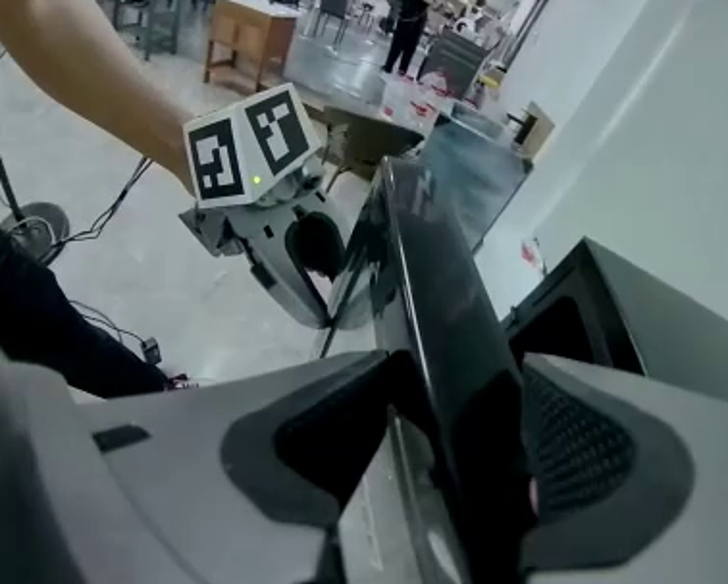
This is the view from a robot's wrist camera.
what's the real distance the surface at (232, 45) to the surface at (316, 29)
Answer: Estimated: 6.4 feet.
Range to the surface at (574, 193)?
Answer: Estimated at 3.4 feet.
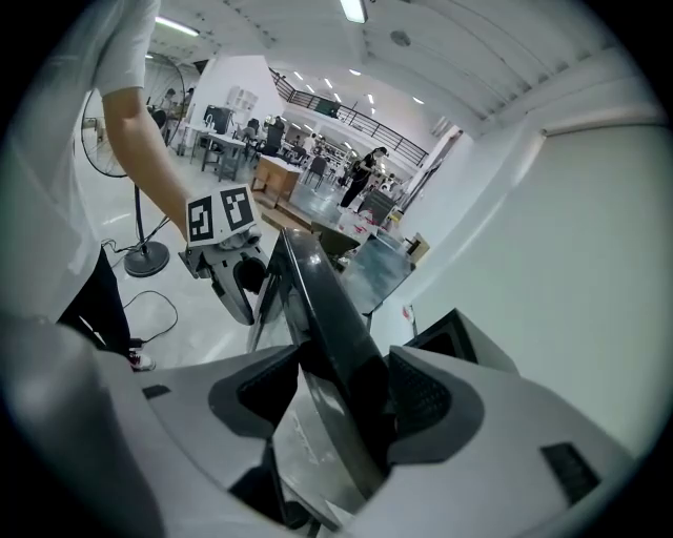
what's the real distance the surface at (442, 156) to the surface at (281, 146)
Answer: Estimated: 18.4 feet.
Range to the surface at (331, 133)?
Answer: Estimated at 19.0 feet.
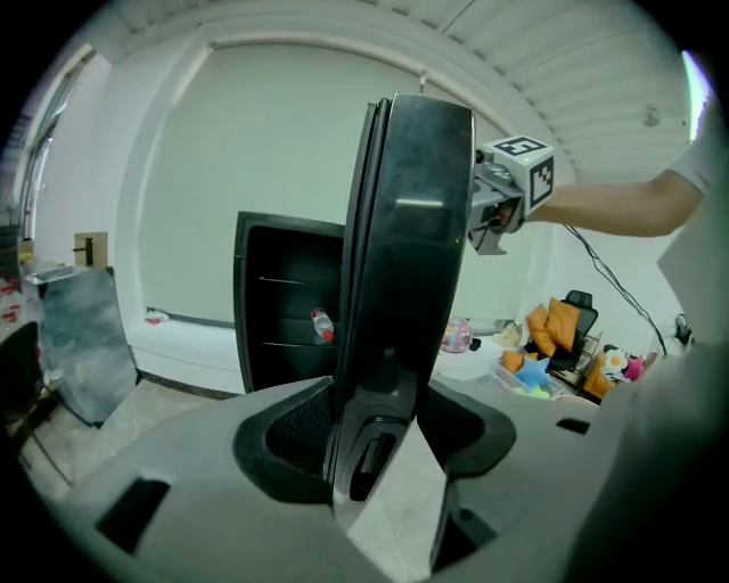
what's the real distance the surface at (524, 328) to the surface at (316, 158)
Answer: Estimated: 7.8 feet.
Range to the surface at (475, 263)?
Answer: Estimated at 4.3 feet.
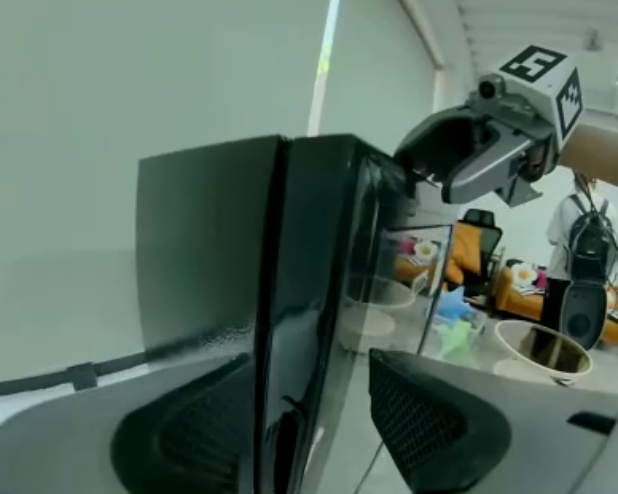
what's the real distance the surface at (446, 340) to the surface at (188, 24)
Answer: Estimated: 6.9 feet.
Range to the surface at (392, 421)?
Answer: Estimated at 0.3 feet.
